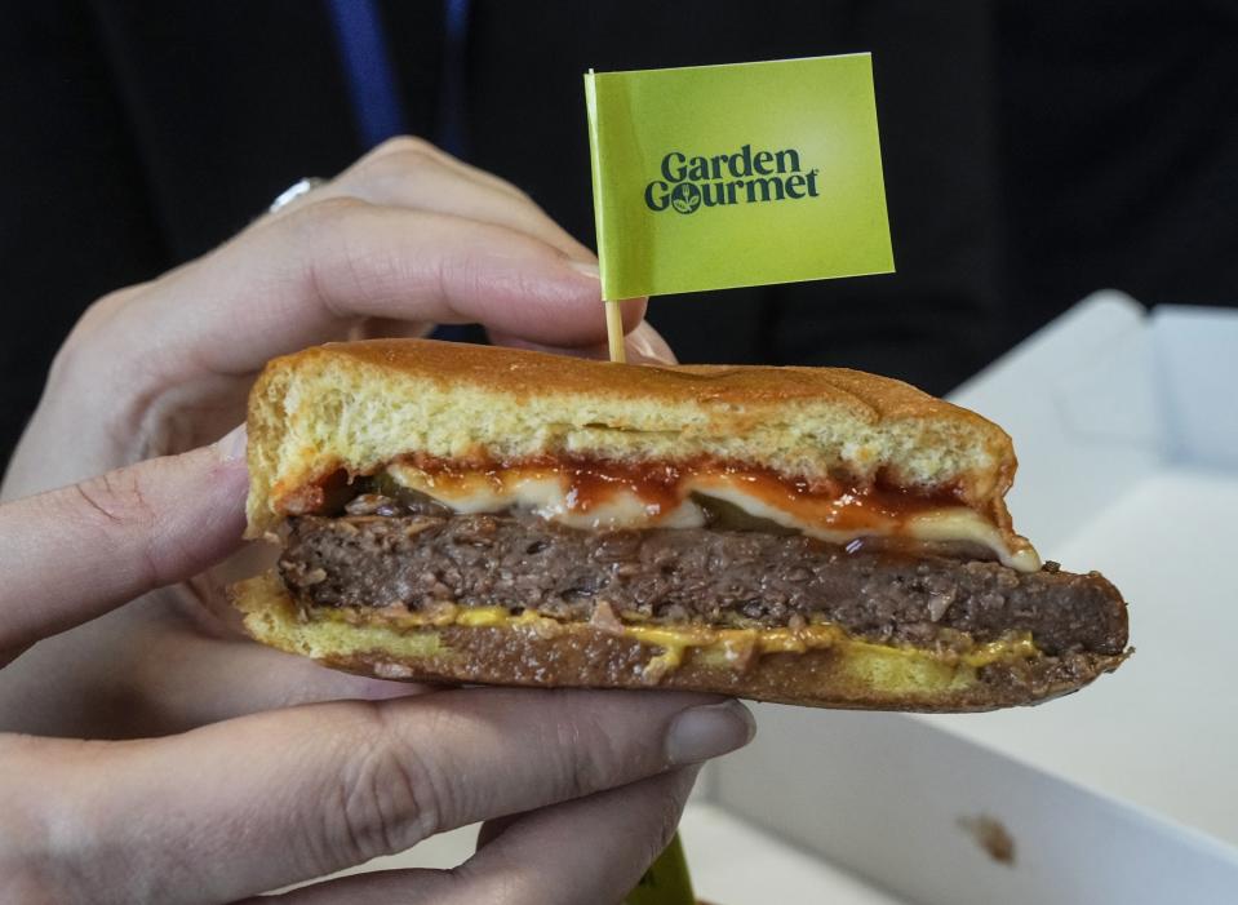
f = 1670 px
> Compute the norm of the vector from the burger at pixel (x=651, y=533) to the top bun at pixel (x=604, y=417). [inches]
about 0.6 inches
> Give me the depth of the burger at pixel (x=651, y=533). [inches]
about 8.0 inches
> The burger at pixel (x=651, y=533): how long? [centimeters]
about 10.6 centimeters
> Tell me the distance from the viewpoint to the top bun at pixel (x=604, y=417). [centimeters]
about 20.0 centimeters
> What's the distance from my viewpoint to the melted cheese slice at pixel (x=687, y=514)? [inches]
about 8.0 inches
